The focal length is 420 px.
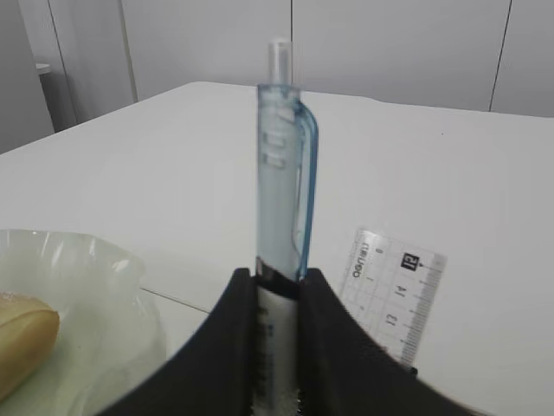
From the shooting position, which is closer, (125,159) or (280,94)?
(280,94)

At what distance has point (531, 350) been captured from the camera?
0.281 metres

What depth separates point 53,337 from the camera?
0.270m

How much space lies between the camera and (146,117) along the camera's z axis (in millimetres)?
771

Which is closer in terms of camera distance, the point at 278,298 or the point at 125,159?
the point at 278,298

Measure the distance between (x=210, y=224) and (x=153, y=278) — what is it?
9.2 centimetres

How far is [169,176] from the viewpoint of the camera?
54.4cm

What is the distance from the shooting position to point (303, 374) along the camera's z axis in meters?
0.103

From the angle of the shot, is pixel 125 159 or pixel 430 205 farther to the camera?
pixel 125 159

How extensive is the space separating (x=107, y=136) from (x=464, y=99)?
657mm

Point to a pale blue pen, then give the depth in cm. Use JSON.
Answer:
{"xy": [282, 173], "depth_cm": 10.1}

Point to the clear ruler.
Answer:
(393, 294)

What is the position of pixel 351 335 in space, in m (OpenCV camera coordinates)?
(0.014, 0.028, 0.083)

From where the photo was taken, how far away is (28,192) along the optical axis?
518 millimetres

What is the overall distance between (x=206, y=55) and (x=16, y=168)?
55.1cm

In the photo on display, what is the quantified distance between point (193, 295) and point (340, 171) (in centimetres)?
26.8

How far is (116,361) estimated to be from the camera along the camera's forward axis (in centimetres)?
25.9

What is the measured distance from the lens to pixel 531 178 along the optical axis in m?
0.495

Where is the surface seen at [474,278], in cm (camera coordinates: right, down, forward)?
(15.9, 7.1, 34.7)
